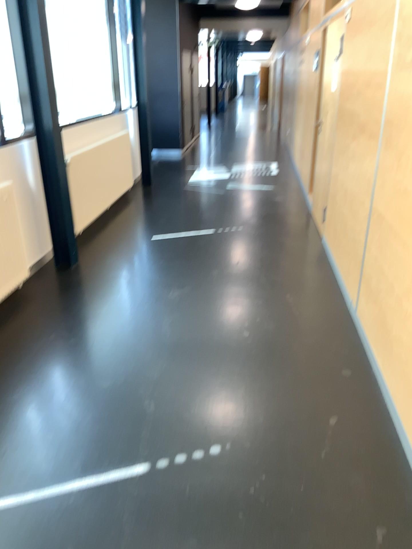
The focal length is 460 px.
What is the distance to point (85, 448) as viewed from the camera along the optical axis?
2059mm

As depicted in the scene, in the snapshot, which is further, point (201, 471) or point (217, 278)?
point (217, 278)

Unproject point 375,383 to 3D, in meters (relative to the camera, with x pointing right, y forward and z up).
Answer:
(0.91, 2.44, -0.62)

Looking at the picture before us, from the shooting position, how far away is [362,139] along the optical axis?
2.95 m

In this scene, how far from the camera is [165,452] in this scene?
2.04 meters

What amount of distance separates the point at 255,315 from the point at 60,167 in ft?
6.89

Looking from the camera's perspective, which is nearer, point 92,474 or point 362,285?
point 92,474

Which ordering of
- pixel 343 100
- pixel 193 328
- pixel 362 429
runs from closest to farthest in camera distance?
pixel 362 429 → pixel 193 328 → pixel 343 100

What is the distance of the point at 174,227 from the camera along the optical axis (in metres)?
4.99

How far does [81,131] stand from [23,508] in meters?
3.91

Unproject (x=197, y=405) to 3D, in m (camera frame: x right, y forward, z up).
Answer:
(-0.04, 2.33, -0.70)

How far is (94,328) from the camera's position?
3.05 metres

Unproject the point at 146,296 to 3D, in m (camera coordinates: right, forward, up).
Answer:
(-0.45, 3.48, -0.21)

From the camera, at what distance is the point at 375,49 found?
2758 millimetres

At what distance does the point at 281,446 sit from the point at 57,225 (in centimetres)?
278

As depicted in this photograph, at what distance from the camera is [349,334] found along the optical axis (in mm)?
2947

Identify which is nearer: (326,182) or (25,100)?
(25,100)

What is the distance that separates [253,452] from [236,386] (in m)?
0.48

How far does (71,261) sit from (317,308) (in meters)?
2.16

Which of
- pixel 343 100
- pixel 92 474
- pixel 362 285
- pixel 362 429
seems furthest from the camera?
pixel 343 100

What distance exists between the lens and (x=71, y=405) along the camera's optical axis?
2330 millimetres

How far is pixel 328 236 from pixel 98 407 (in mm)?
2678

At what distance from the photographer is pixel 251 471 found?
1.93 metres
